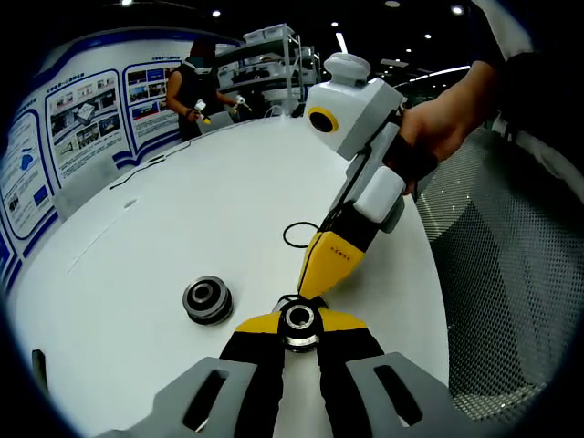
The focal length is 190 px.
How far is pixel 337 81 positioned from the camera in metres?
0.12

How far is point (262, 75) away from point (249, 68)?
227 millimetres

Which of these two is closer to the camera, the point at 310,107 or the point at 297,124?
the point at 310,107

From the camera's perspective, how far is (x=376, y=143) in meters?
0.12

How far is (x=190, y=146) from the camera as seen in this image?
812 millimetres

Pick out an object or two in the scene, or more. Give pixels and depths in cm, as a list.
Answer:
- clamped metal wheel (300, 320): 12.6 cm

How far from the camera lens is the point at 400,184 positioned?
0.325 feet

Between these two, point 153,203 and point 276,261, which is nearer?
point 276,261

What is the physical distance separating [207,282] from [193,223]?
0.465 ft

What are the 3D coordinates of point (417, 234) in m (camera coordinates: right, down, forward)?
(0.150, 0.012, 0.205)

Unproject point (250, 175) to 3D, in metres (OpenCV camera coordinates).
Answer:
(-0.093, -0.099, 0.380)

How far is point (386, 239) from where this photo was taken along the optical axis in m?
0.20

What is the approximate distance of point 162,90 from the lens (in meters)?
1.53

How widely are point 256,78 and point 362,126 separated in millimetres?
2540

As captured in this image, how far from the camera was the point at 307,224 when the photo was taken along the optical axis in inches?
9.23

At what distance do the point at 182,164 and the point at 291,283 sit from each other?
1.909 feet

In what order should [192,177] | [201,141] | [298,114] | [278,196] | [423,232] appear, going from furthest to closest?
[298,114] > [201,141] > [192,177] > [278,196] > [423,232]

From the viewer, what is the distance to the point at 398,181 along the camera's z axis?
99mm
